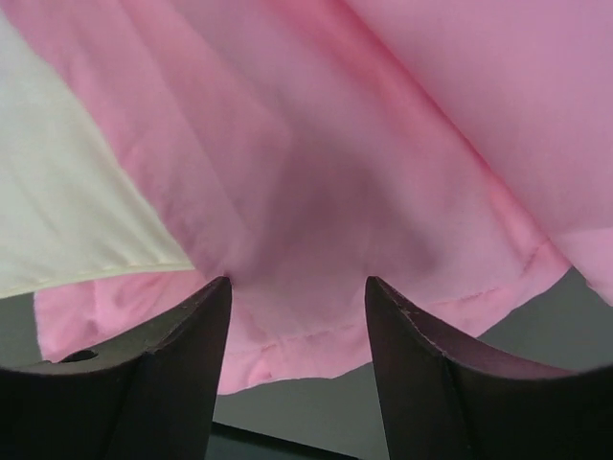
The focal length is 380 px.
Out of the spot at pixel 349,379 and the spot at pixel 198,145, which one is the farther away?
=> the spot at pixel 349,379
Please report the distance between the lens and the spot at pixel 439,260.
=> 16.6cm
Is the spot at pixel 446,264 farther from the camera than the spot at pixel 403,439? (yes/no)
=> yes
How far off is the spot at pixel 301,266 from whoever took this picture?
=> 17.2cm
